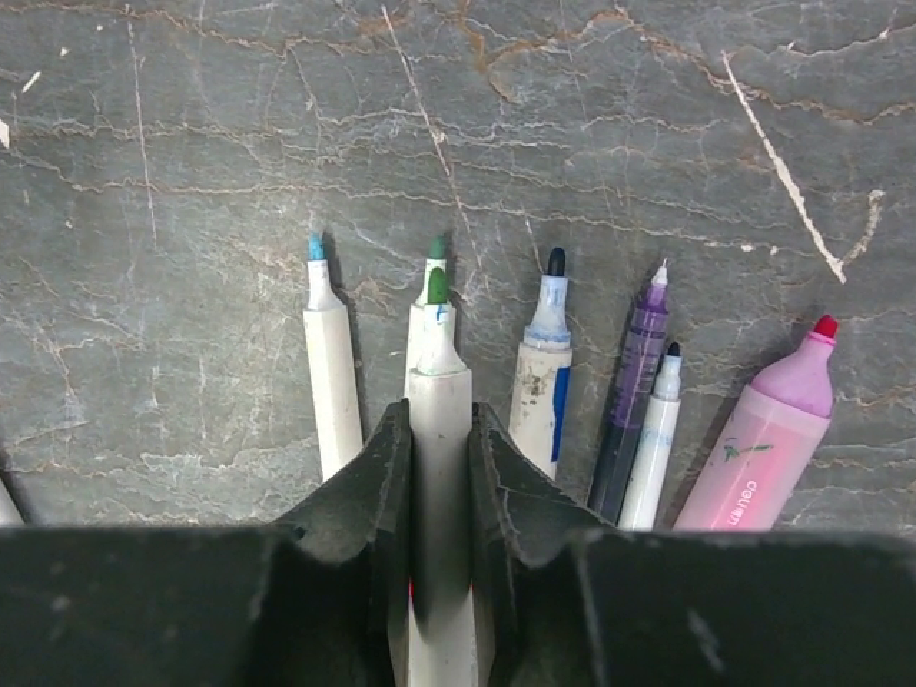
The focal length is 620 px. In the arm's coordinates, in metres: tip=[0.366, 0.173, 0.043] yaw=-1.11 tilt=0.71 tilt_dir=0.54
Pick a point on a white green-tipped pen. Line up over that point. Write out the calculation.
White green-tipped pen: at (437, 387)
Spot straight below the gripper: (452, 382)
Error right in the picture ≈ 0.001 m
Error up in the picture ≈ 0.013 m
Picture right, in the arm's axes = (cos(yaw), sin(yaw)) = (cos(-1.11), sin(-1.11)) = (0.445, -0.896)
Picture up, in the arm's axes = (-sin(yaw), cos(yaw)) = (0.896, 0.445)
Move = error right · picture right + error up · picture up = 0.001 · (0.445, -0.896) + 0.013 · (0.896, 0.445) = (0.012, 0.005) m
New position = tip + move = (0.366, 0.173) + (0.012, 0.005) = (0.378, 0.178) m
Length of the move = √(0.012² + 0.005²) = 0.013 m
Already lined up (within 0.02 m)? 0.013 < 0.02, so yes
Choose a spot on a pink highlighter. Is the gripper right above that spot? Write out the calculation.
Pink highlighter: at (770, 430)
Spot straight below the gripper: (452, 382)
Error right in the picture ≈ 0.085 m
Error up in the picture ≈ -0.008 m
Picture right, in the arm's axes = (cos(yaw), sin(yaw)) = (cos(-1.11), sin(-1.11)) = (0.445, -0.896)
Picture up, in the arm's axes = (-sin(yaw), cos(yaw)) = (0.896, 0.445)
Move = error right · picture right + error up · picture up = 0.085 · (0.445, -0.896) + (-0.008) · (0.896, 0.445) = (0.031, -0.080) m
New position = tip + move = (0.366, 0.173) + (0.031, -0.080) = (0.397, 0.093) m
Length of the move = √(0.031² + (-0.080)²) = 0.086 m
Lined up (within 0.02 m)? 0.086 ≥ 0.02, so no
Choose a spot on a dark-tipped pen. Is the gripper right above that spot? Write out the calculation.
Dark-tipped pen: at (543, 365)
Spot straight below the gripper: (452, 382)
Error right in the picture ≈ 0.025 m
Error up in the picture ≈ 0.009 m
Picture right, in the arm's axes = (cos(yaw), sin(yaw)) = (cos(-1.11), sin(-1.11)) = (0.445, -0.896)
Picture up, in the arm's axes = (-sin(yaw), cos(yaw)) = (0.896, 0.445)
Move = error right · picture right + error up · picture up = 0.025 · (0.445, -0.896) + 0.009 · (0.896, 0.445) = (0.019, -0.018) m
New position = tip + move = (0.366, 0.173) + (0.019, -0.018) = (0.385, 0.155) m
Length of the move = √(0.019² + (-0.018)²) = 0.026 m
Lined up (within 0.02 m)? 0.026 ≥ 0.02, so no
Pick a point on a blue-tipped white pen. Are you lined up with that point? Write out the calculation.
Blue-tipped white pen: at (332, 379)
Spot straight below the gripper: (452, 382)
Error right in the picture ≈ -0.034 m
Error up in the picture ≈ 0.002 m
Picture right, in the arm's axes = (cos(yaw), sin(yaw)) = (cos(-1.11), sin(-1.11)) = (0.445, -0.896)
Picture up, in the arm's axes = (-sin(yaw), cos(yaw)) = (0.896, 0.445)
Move = error right · picture right + error up · picture up = -0.034 · (0.445, -0.896) + 0.002 · (0.896, 0.445) = (-0.013, 0.031) m
New position = tip + move = (0.366, 0.173) + (-0.013, 0.031) = (0.353, 0.204) m
Length of the move = √((-0.013)² + 0.031²) = 0.034 m
Lined up (within 0.02 m)? 0.034 ≥ 0.02, so no
